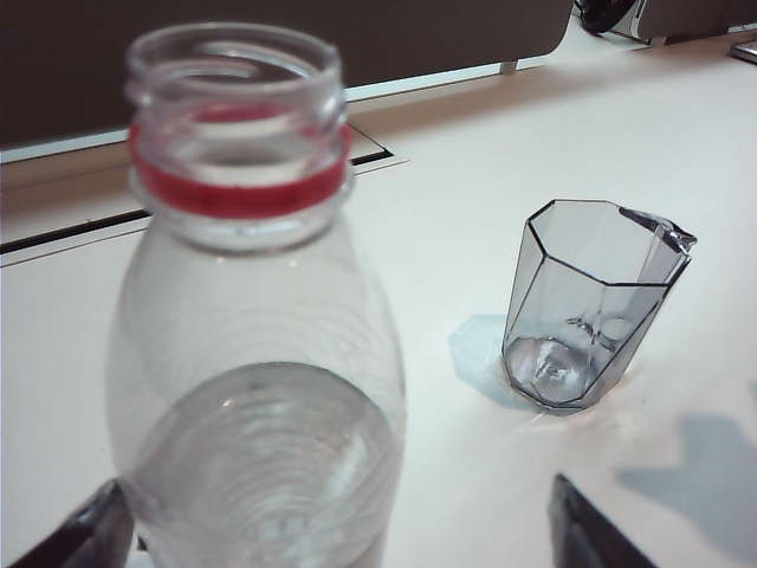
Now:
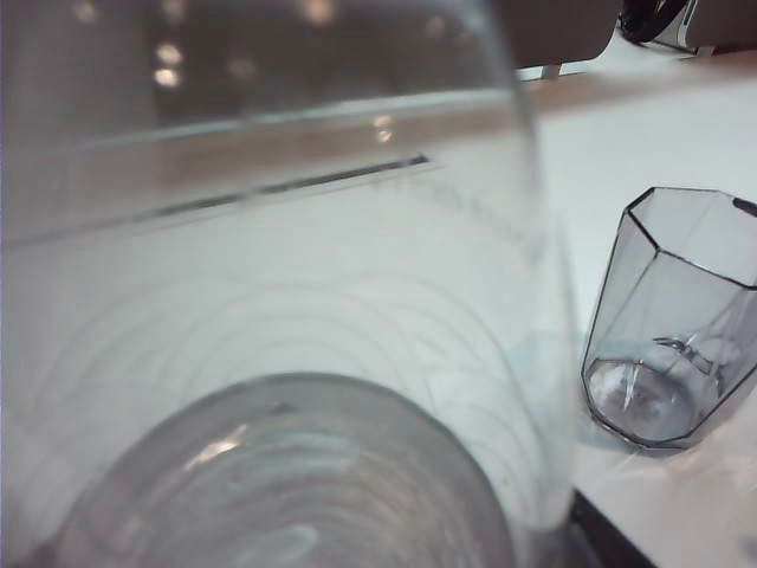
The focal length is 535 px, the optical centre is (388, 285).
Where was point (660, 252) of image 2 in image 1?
[546, 257]
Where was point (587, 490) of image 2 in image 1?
[502, 442]
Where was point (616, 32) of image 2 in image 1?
[574, 24]
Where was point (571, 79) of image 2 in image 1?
[528, 74]
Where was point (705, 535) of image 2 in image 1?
[591, 474]
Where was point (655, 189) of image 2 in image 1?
[556, 202]
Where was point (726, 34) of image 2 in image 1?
[678, 25]
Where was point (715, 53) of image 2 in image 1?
[668, 43]
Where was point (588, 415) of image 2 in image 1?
[508, 384]
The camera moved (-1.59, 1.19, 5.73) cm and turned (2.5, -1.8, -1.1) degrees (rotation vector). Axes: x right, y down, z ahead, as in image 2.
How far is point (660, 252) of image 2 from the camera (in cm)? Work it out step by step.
In image 1: (546, 257)
Lens distortion: small
With the camera's turn undone = (546, 257) rotated by (-2.5, 1.8, 1.1) degrees = (565, 283)
Parallax in x = 565 - 660 = -95 px
Pixels from centre = 565 - 388 = 177 px
Depth = (focal length · move right - pixels from centre · move ahead) / parallax = (535 · (-1.59) - 177 · 5.73) / (-95) = (-850.65 - 1014.21) / (-95) = -1864.86 / (-95) = 19.6 cm
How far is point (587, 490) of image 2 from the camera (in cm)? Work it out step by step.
In image 1: (502, 442)
Lens distortion: small
With the camera's turn undone = (502, 442) rotated by (-2.5, 1.8, 1.1) degrees = (518, 471)
Parallax in x = 518 - 587 = -69 px
Pixels from centre = 518 - 388 = 130 px
Depth = (focal length · move right - pixels from centre · move ahead) / parallax = (535 · (-1.59) - 130 · 5.73) / (-69) = (-850.65 - 744.9) / (-69) = -1595.55 / (-69) = 23.1 cm
